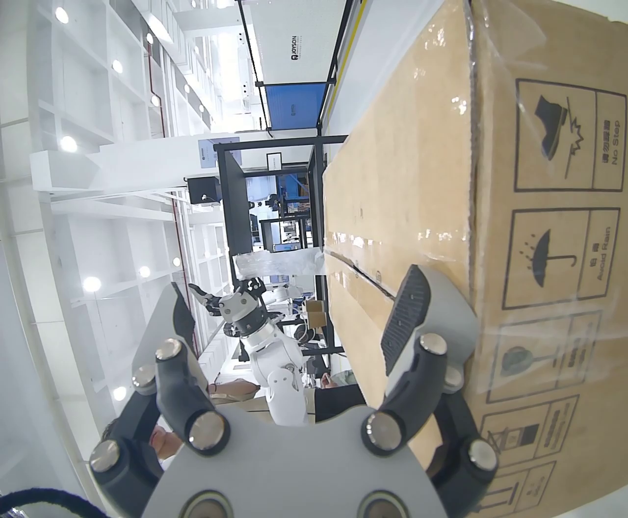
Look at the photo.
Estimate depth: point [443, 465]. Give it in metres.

0.065 m

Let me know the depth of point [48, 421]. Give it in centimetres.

212.2 cm

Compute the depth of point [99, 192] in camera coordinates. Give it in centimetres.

278.7 cm

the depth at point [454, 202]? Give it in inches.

3.5 in

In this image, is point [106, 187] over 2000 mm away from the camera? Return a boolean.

true

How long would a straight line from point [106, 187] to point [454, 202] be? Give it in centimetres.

374.9 cm

